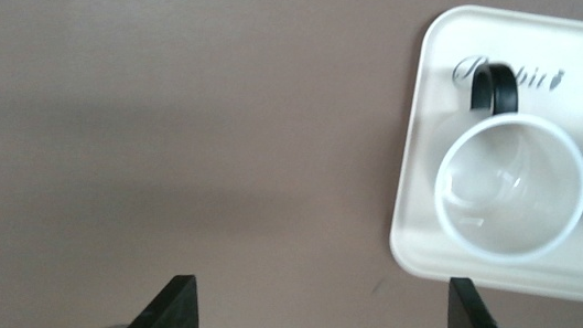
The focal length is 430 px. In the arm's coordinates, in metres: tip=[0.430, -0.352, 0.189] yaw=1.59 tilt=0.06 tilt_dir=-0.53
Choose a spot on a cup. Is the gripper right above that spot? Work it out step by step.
Cup: pixel (511, 183)
Going straight down, the gripper lands at: (344, 181)
Error right in the picture ≈ 0.136 m
Error up in the picture ≈ -0.004 m
Picture right, in the arm's axes = (cos(yaw), sin(yaw)) = (cos(1.59), sin(1.59)) = (-0.019, 1.000)
Picture up, in the arm's axes = (-sin(yaw), cos(yaw)) = (-1.000, -0.019)
Move = error right × picture right + error up × picture up = 0.136 × (-0.019, 1.000) + (-0.004) × (-1.000, -0.019) = (0.001, 0.136) m
Target = tip + move = (0.430, -0.352) + (0.001, 0.136) = (0.431, -0.216) m
Length of the move = √(0.001² + 0.136²) = 0.136 m
Lined up (within 0.02 m)? 0.136 ≥ 0.02, so no
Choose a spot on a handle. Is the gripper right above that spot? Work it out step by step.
Handle: pixel (494, 92)
Going straight down, the gripper lands at: (344, 181)
Error right in the picture ≈ 0.097 m
Error up in the picture ≈ 0.073 m
Picture right, in the arm's axes = (cos(yaw), sin(yaw)) = (cos(1.59), sin(1.59)) = (-0.019, 1.000)
Picture up, in the arm's axes = (-sin(yaw), cos(yaw)) = (-1.000, -0.019)
Move = error right × picture right + error up × picture up = 0.097 × (-0.019, 1.000) + 0.073 × (-1.000, -0.019) = (-0.075, 0.096) m
Target = tip + move = (0.430, -0.352) + (-0.075, 0.096) = (0.355, -0.256) m
Length of the move = √((-0.075)² + 0.096²) = 0.122 m
Lined up (within 0.02 m)? 0.122 ≥ 0.02, so no
